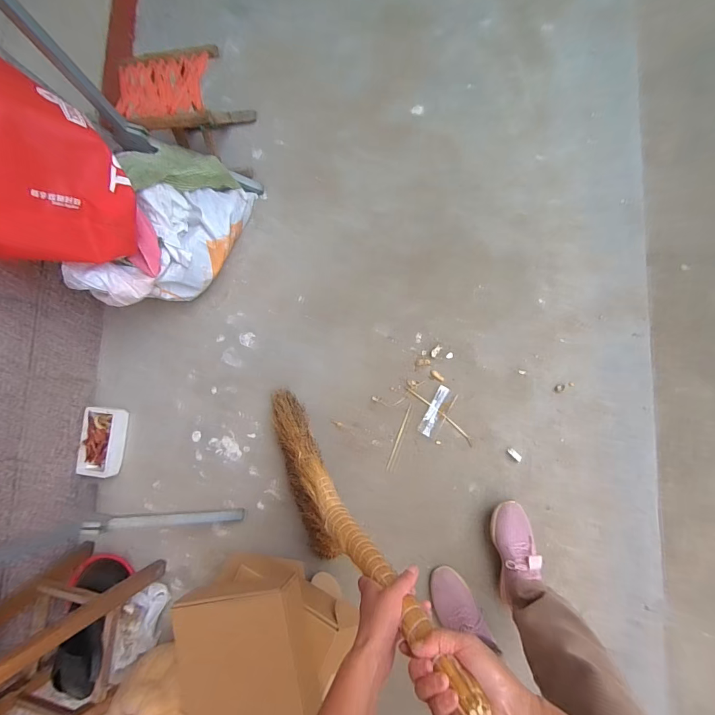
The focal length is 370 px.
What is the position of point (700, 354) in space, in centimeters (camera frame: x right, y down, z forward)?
(81.3, -0.7, 88.6)

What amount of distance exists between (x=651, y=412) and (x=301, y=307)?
0.88m

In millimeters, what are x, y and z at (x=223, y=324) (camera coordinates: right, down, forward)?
(-387, -97, 1082)

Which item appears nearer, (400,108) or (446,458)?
(446,458)

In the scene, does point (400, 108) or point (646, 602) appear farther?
point (400, 108)

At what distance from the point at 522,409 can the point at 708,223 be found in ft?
2.01

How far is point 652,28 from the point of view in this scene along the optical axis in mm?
1096

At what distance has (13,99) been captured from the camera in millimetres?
690

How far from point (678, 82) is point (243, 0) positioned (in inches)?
53.19

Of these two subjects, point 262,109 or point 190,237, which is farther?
point 262,109

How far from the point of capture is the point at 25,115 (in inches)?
27.52

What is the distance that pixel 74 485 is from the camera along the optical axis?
3.529 feet

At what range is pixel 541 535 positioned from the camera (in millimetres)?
855

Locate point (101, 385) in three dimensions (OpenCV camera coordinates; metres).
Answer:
(-0.776, 0.085, 1.130)

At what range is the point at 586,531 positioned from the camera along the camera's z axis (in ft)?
2.72

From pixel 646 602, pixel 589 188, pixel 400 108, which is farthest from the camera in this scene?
pixel 400 108

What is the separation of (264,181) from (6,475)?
100.8cm

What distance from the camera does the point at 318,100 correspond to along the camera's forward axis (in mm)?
1103

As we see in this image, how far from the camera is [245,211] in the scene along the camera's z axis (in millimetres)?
1062

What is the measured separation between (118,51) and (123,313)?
82.5 centimetres

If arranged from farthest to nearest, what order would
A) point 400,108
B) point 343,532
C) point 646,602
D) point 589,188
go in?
point 400,108 → point 589,188 → point 646,602 → point 343,532

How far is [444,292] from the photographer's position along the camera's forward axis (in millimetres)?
966

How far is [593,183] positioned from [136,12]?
150.8cm
